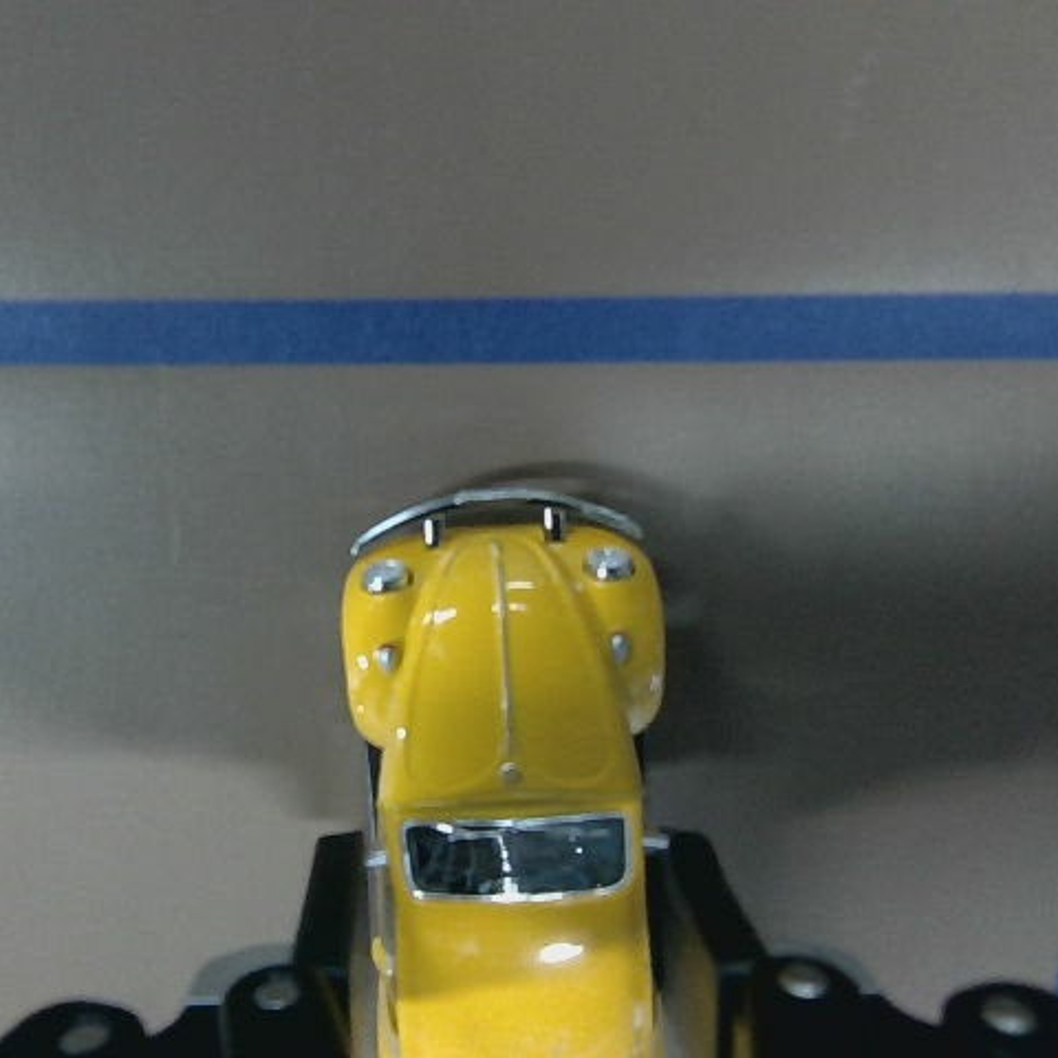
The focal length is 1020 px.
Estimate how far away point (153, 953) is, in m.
0.189
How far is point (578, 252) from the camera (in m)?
0.157
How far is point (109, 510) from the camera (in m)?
0.169
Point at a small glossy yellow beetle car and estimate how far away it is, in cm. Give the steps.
Location: (501, 607)
Edge pixels: (375, 773), (640, 773)
Apparent size = 640 − 375 = 265 px
True size ≈ 3.5 cm
Distance from the camera = focal length × true size / apparent size = 1020 × 3.5 / 265 = 13.5 cm
